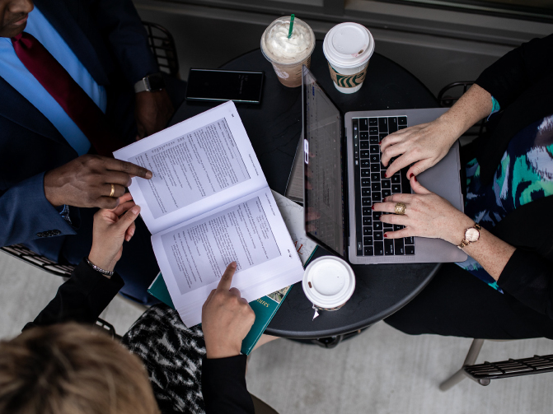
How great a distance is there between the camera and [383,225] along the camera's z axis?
105 cm

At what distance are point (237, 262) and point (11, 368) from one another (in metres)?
0.50

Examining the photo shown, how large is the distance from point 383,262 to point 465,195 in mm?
399

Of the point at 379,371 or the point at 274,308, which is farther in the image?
the point at 379,371

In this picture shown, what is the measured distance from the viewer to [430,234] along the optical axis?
1.00 m

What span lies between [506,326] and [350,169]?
0.63 m

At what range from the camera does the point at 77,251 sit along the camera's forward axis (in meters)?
1.29

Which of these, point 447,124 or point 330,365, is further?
point 330,365

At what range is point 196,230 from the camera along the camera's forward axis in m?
1.04

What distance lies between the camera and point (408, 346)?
1.71 metres

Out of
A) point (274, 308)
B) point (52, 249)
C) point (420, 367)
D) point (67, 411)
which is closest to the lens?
point (67, 411)

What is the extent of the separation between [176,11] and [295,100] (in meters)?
0.80

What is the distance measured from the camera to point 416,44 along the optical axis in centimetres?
154

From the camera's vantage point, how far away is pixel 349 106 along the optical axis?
116 cm

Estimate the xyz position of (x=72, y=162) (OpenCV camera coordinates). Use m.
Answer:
(-0.51, -0.11, 1.03)

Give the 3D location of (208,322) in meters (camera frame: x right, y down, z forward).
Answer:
(-0.16, 0.27, 0.97)

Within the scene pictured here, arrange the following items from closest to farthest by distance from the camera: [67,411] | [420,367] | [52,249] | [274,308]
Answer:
[67,411], [274,308], [52,249], [420,367]

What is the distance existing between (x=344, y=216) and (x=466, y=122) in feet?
1.33

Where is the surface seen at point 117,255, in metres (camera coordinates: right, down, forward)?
(-0.43, 0.13, 1.11)

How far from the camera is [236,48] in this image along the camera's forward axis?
178cm

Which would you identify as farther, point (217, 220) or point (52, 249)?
point (52, 249)

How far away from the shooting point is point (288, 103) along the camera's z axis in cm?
118

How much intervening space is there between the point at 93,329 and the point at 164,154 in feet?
1.54
